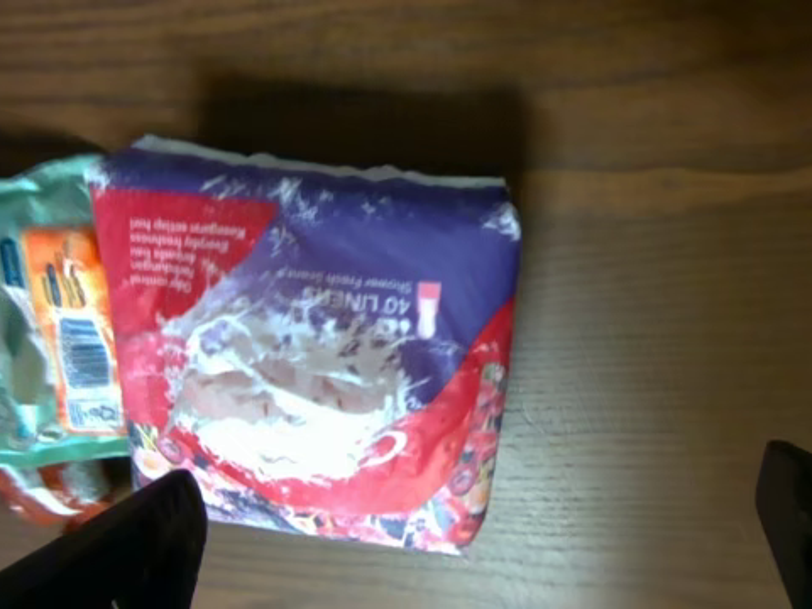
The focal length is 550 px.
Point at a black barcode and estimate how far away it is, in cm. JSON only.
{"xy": [83, 349], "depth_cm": 18.6}
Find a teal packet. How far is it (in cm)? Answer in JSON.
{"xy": [22, 378], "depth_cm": 20.4}
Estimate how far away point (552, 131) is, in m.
0.195
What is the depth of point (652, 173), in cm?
19.5
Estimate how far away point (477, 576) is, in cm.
25.5
